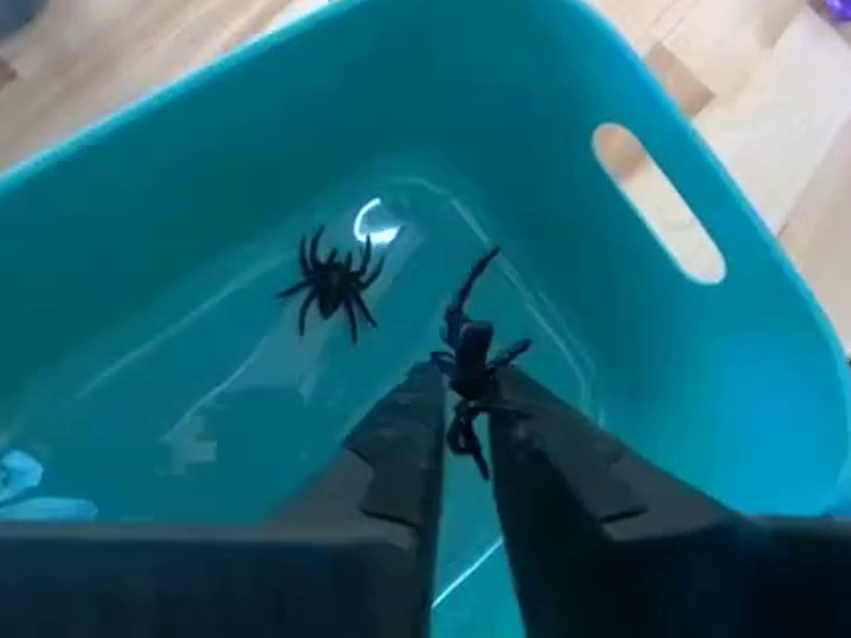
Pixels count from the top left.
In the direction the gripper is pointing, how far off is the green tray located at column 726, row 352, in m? Looks like 0.049 metres.
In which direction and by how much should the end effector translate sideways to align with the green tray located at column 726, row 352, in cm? Roughly 6.8 centimetres to the right for the green tray located at column 726, row 352.
